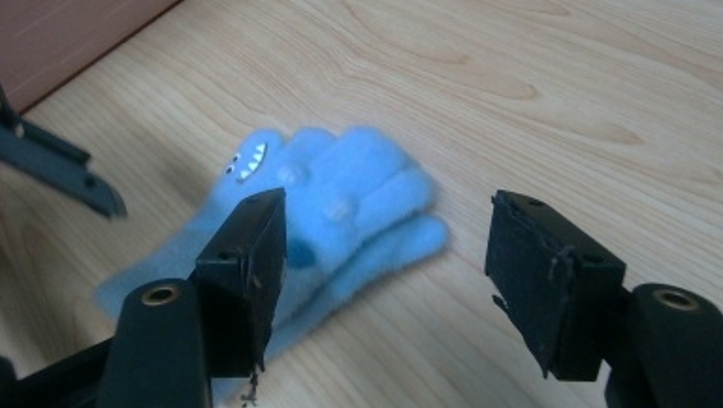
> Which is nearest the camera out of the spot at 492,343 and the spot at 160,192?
the spot at 492,343
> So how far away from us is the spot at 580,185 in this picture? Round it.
About 0.18 metres.
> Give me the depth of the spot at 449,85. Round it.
Estimated at 0.22 metres.
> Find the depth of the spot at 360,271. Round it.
Close to 0.16 metres.
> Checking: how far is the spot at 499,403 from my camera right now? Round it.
Depth: 0.14 metres.
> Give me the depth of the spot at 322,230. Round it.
Depth: 0.16 metres.
